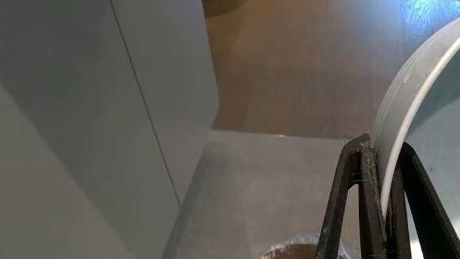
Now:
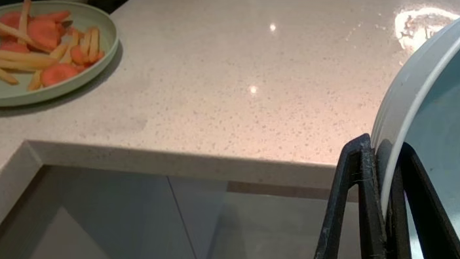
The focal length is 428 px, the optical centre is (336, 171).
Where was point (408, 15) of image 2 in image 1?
out of view
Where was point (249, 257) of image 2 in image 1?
[240, 198]
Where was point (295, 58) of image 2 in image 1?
out of view
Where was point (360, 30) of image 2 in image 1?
out of view
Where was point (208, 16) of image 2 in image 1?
out of view
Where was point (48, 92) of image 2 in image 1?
out of view
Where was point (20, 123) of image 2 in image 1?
out of view
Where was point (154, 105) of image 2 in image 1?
out of view
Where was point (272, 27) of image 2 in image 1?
out of view
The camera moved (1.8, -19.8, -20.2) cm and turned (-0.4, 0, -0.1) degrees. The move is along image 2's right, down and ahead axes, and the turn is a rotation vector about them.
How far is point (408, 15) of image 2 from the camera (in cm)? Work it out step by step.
Same point in image 1: out of view, so can't triangulate
Depth ~ 65.3 cm
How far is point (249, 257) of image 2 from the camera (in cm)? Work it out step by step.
Same point in image 1: (240, 198)
Lens distortion: small
With the camera's turn undone = (240, 198) rotated by (0.4, 0, 0.1) degrees = (240, 195)
Disparity in y = 195 - 257 = -62 px
Pixels from centre = 195 - 171 = 24 px
Depth = (focal length * move down - pixels from centre * move ahead) / disparity = (428 * (-19.8) - 24 * (-20.2)) / (-62) = (-8474.4 - (-484.8)) / (-62) = -7989.6 / (-62) = 128.9 cm
